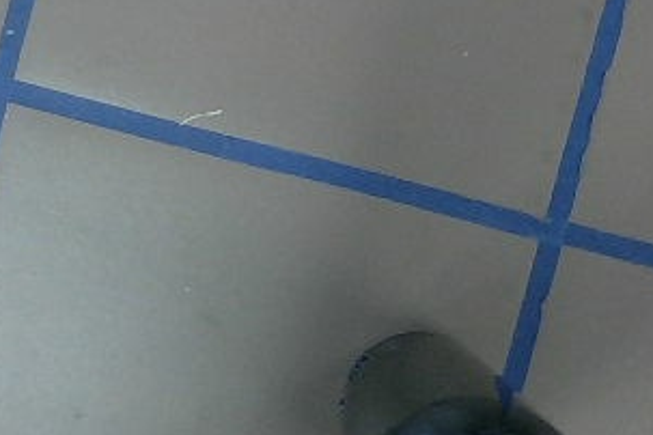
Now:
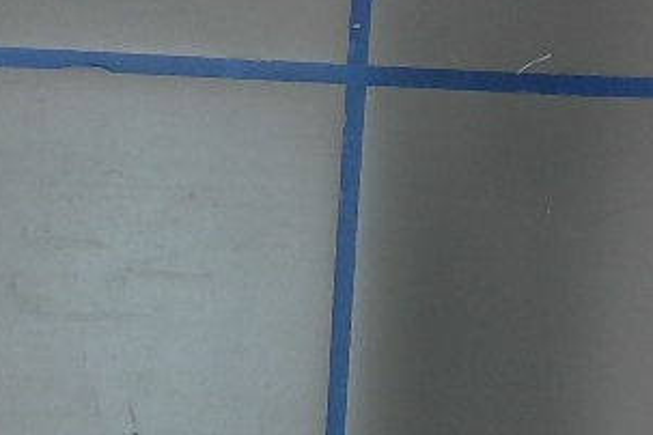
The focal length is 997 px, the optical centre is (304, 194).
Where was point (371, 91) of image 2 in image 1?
[11, 109]
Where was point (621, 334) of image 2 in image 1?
out of view
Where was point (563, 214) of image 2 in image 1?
[203, 295]
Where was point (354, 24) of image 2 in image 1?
[7, 30]
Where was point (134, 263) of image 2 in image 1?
out of view
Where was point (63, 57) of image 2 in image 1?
out of view
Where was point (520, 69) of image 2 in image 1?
[184, 120]
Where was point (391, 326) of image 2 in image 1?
out of view
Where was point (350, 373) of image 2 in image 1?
out of view
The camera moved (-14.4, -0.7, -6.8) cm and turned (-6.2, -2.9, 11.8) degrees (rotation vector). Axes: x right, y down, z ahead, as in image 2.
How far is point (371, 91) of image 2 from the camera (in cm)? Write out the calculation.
Same point in image 1: (11, 109)
Lens distortion: small
Corrected for the turn = (11, 109) rotated by (6.2, 2.9, -11.8) degrees = (39, 59)
Parallax in x = 39 - 371 = -332 px
Pixels from centre = 39 - 304 = -265 px
Depth = (focal length * move right - pixels from centre * move ahead) / parallax = (997 * (-14.4) - (-265) * (-6.8)) / (-332) = (-14356.8 - 1802) / (-332) = -16158.8 / (-332) = 48.7 cm
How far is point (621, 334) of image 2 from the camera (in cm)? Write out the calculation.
Same point in image 1: out of view, so can't triangulate
Estimated depth: about 49.9 cm
